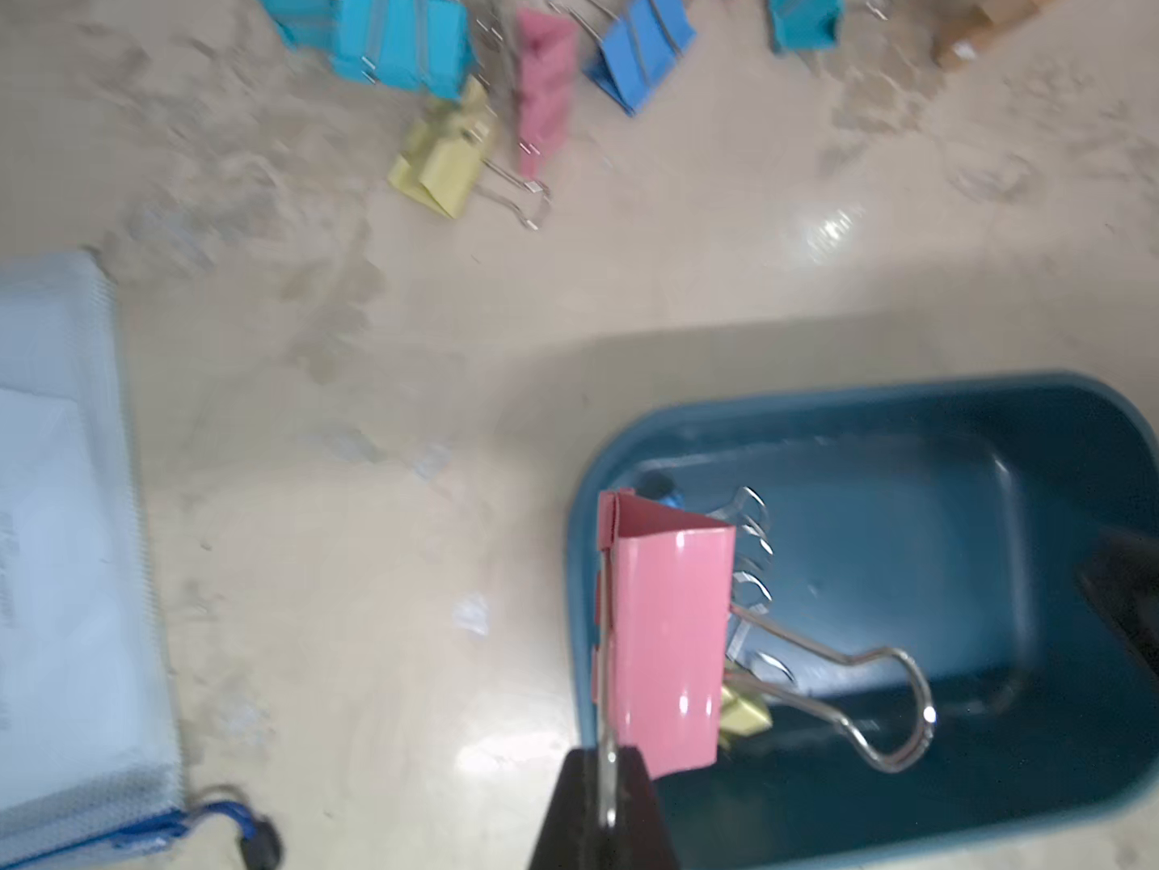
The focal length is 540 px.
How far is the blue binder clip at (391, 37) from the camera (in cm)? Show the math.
Physical size ≈ 5.0 cm
Opposite edges: (338, 28), (472, 53)
Apparent size = √((472 - 338)² + (53 - 28)²) = 136 px
Distance from the camera = focal length · physical size / apparent size = 540 · 5.0 / 136 = 19.9 cm
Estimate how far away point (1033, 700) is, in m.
0.27
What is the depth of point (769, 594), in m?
0.26
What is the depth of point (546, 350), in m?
0.26
